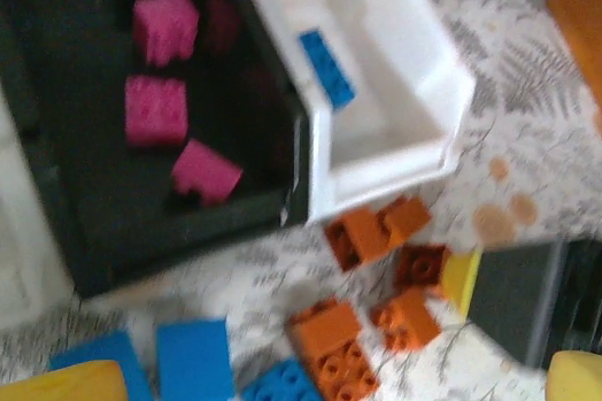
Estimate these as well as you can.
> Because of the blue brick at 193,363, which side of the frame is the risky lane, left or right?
left
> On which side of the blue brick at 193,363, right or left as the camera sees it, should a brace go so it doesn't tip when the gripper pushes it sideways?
left
